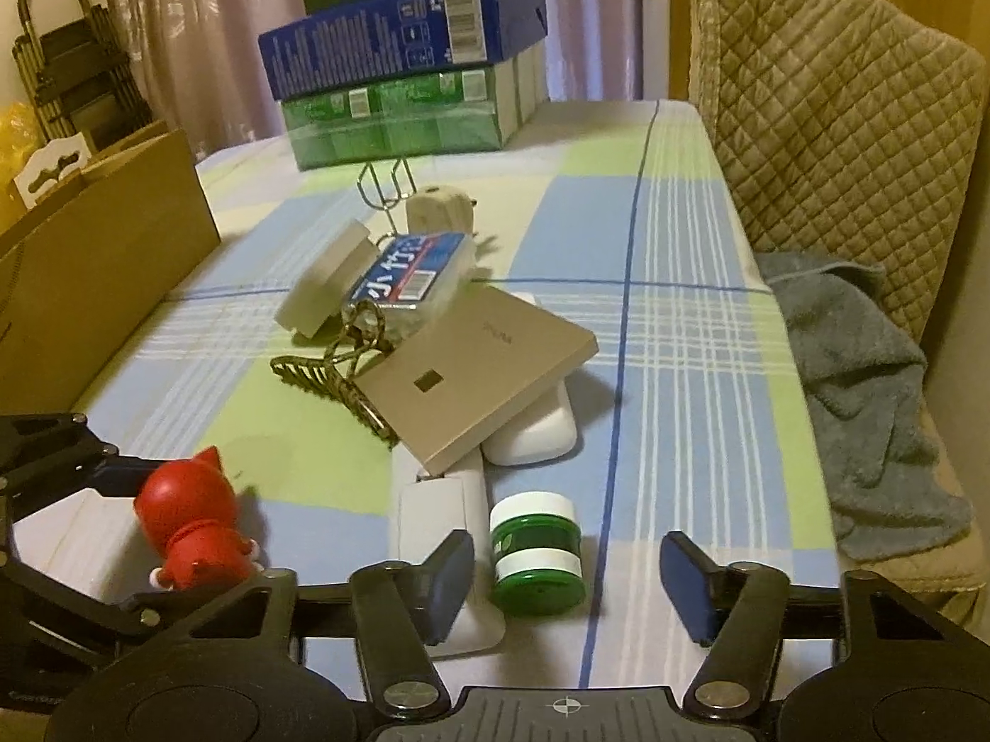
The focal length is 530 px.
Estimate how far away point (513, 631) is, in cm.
17.2
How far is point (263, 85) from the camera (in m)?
1.301
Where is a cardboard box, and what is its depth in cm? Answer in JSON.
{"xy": [474, 22], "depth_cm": 39.1}
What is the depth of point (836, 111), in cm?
52.5
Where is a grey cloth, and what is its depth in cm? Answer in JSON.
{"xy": [860, 368], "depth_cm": 55.8}
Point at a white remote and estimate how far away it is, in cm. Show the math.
Pixel: (545, 431)
Edge pixels: (502, 466), (571, 410)
Size in the image = sqrt((571 - 502)**2 + (466 - 410)**2) = 89 px
Actual size ~ 3.7 cm
Distance = focal length * actual size / size in the image = 530 * 3.7 / 89 = 22.0 cm
